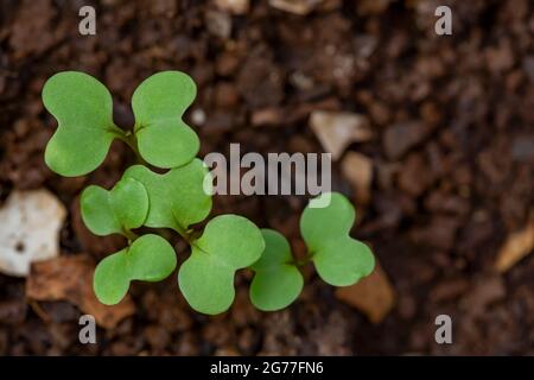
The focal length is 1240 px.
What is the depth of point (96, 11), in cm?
18.9
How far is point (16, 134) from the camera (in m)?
0.185
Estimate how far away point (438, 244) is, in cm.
19.4
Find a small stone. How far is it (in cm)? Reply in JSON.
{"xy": [339, 130], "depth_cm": 19.4}
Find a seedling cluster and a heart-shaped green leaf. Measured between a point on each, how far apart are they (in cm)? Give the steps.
Seedling cluster: at (183, 202), depth ≈ 16.0 cm
Heart-shaped green leaf: at (78, 122), depth ≈ 15.9 cm
Gap in the image plane ≈ 1.7 cm
Depth gap = 16.0 − 15.9 = 0.1 cm
Distance = √(gap in the image plane² + depth gap²) = √(1.7² + 0.1²) = 1.7 cm
